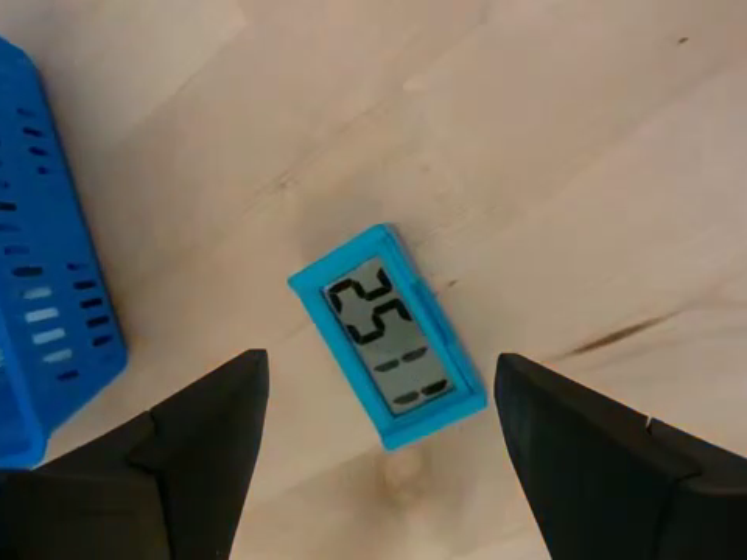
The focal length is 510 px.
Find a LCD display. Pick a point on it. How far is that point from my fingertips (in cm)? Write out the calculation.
Where the fingertips would meet: pixel (379, 373), depth ≈ 11.0 cm
LCD display: pixel (386, 346), depth ≈ 15.4 cm
Forward = object depth - fingertip depth = 15.4 - 11.0 = 4.4 cm
Right of the fingertips ≈ 0.6 cm
Down from the fingertips ≈ 0.0 cm
Distance = √(forward² + right² + down²) = √(4.4² + 0.6² + 0.0²) = 4.4 cm
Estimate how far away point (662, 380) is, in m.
0.145
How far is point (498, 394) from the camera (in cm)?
10.5
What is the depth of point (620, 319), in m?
0.146
